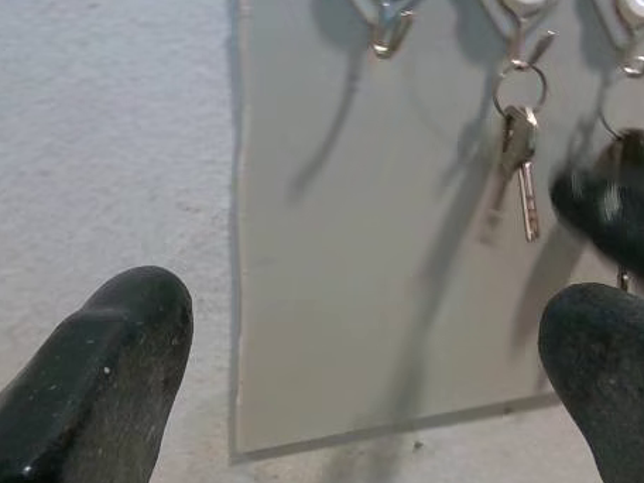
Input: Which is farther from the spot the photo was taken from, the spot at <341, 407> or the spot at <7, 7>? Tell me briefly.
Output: Probably the spot at <341, 407>.
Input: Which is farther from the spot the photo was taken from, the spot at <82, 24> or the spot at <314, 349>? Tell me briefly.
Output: Probably the spot at <314, 349>.
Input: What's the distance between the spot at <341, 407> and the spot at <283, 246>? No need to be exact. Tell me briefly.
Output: Straight line: 3 inches.
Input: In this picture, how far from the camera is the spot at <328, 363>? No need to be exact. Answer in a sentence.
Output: The camera is 9 inches from the spot at <328, 363>.
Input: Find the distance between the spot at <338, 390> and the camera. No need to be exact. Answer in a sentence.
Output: That's 10 inches.
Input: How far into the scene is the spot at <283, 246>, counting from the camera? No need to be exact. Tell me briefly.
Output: Approximately 9 inches.
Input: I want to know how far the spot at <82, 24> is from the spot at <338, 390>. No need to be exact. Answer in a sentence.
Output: They're about 7 inches apart.
